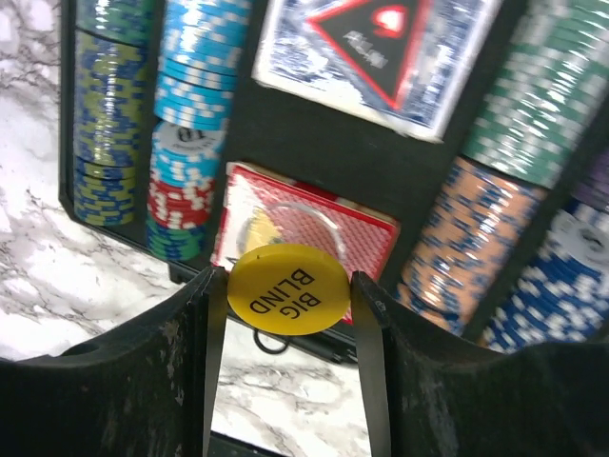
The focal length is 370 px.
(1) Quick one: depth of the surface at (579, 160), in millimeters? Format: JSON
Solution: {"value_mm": 156}
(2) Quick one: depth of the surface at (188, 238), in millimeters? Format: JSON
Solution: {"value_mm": 221}
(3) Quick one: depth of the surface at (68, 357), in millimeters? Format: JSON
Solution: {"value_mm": 68}
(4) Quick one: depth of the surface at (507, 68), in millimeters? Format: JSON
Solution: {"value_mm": 148}
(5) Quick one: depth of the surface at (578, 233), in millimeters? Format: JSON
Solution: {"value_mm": 166}
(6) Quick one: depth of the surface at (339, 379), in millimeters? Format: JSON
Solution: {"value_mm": 304}
